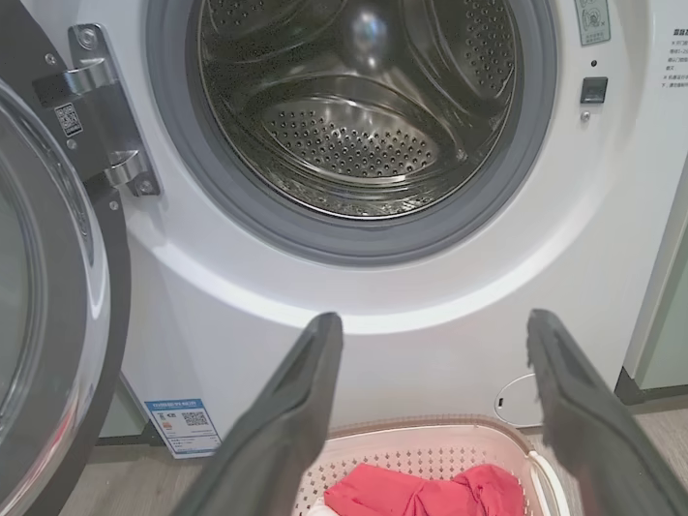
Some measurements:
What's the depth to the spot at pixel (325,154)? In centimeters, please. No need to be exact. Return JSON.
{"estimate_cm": 83}
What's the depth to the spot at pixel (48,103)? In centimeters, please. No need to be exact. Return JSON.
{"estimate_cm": 37}
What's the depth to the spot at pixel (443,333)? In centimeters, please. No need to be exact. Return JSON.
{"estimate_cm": 53}
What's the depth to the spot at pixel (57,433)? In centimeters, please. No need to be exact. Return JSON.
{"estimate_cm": 29}
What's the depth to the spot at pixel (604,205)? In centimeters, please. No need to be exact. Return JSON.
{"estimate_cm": 42}
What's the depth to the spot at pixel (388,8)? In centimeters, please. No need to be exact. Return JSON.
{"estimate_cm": 69}
